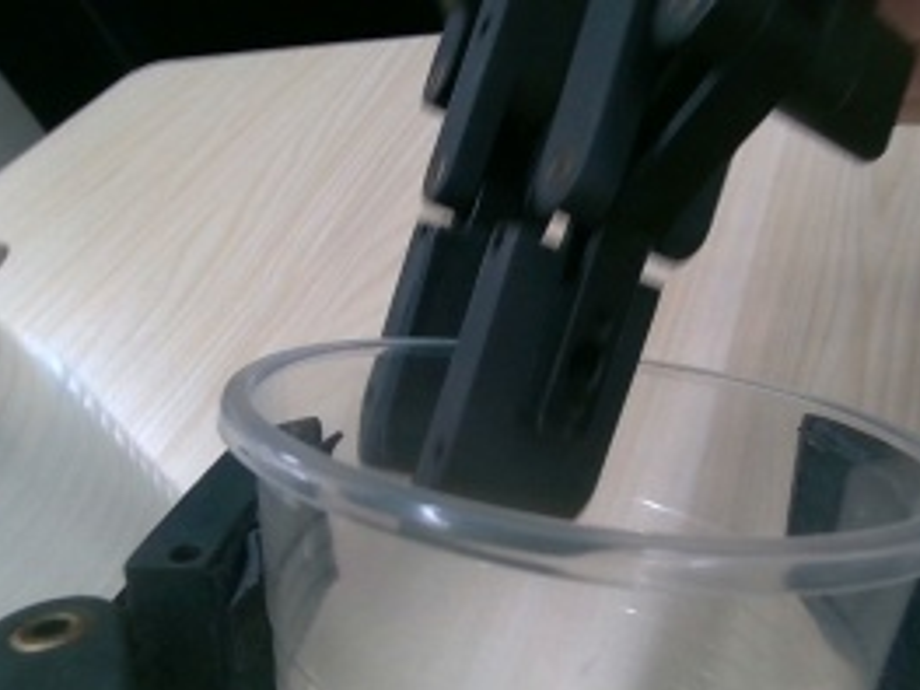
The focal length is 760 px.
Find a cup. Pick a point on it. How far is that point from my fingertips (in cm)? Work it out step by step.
Where the fingertips would meet: at (551, 471), depth ≈ 11.4 cm
Cup: at (592, 674), depth ≈ 5.8 cm
Forward = object depth − fingertip depth = 5.8 − 11.4 = -5.6 cm
Right of the fingertips ≈ -0.1 cm
Down from the fingertips ≈ 1.2 cm
Total distance = √(forward² + right² + down²) = √((-5.6)² + (-0.1)² + 1.2²) = 5.7 cm
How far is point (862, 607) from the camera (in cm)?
6.2
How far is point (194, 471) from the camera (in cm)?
26.2
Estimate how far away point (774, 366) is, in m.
0.234
